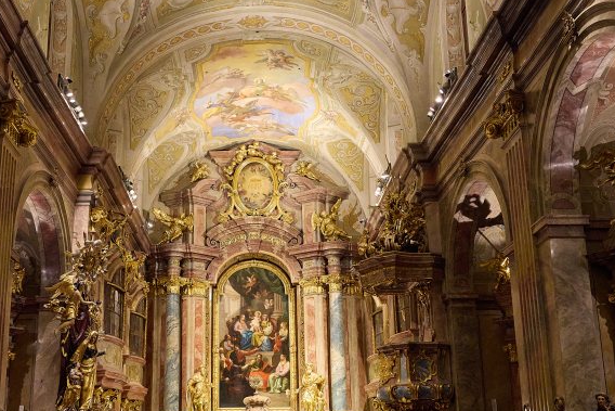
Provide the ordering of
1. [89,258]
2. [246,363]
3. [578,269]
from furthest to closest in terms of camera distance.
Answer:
1. [246,363]
2. [89,258]
3. [578,269]

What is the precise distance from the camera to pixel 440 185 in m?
16.0

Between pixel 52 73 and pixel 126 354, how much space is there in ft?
26.3

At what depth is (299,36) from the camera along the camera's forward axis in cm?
1880

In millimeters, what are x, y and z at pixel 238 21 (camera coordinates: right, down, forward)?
(-1558, -4138, 18175)

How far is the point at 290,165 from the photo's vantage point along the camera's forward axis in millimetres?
25006

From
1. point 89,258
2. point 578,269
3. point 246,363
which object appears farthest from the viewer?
point 246,363

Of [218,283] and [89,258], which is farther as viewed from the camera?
[218,283]

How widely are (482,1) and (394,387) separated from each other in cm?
696

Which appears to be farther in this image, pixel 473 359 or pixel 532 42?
pixel 473 359

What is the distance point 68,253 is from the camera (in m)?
14.9

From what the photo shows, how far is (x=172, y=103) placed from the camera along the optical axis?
20.8 meters

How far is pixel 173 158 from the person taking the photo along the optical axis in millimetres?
24002

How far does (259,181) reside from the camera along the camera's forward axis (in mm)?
24727

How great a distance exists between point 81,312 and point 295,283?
1069cm

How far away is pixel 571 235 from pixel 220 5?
32.4 ft

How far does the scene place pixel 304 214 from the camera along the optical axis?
24.7 metres

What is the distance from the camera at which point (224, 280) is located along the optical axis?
2415 centimetres

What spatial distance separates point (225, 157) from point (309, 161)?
2.59 m

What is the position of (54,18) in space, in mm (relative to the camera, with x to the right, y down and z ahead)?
(-4640, -3413, 14626)

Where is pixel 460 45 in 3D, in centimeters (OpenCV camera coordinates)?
(280, -293, 1502)

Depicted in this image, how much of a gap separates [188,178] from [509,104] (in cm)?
1474
